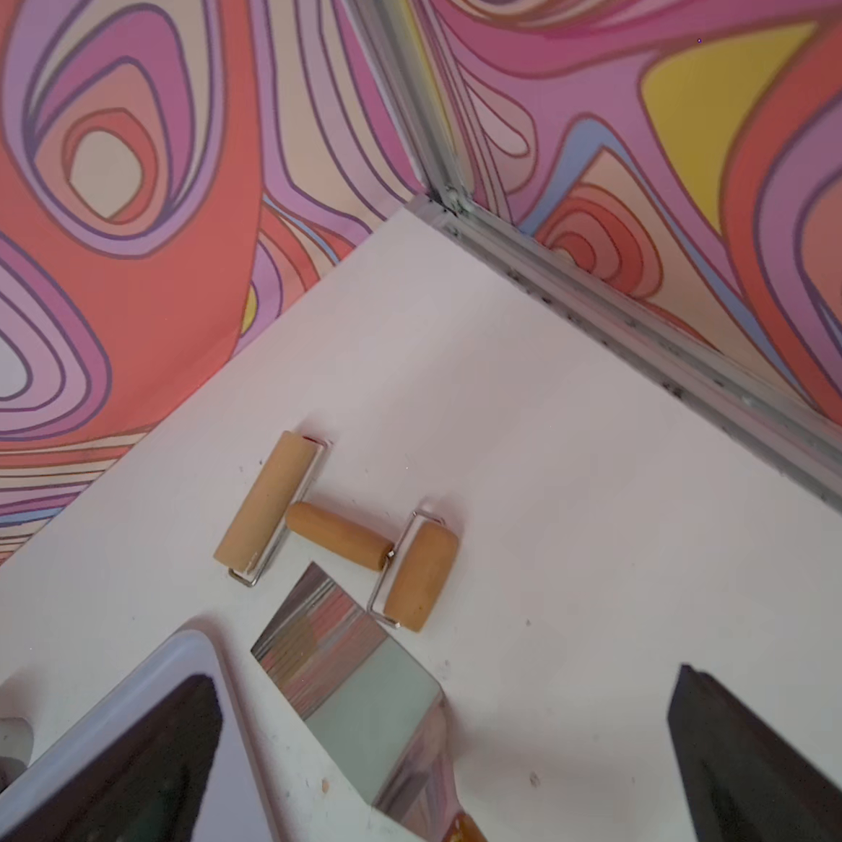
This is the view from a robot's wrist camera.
* **lateral correction for the metal spatula at pixel [359, 667]:** Left
* **the wooden roller at pixel [337, 543] distance (gripper tips):** 26.5 cm
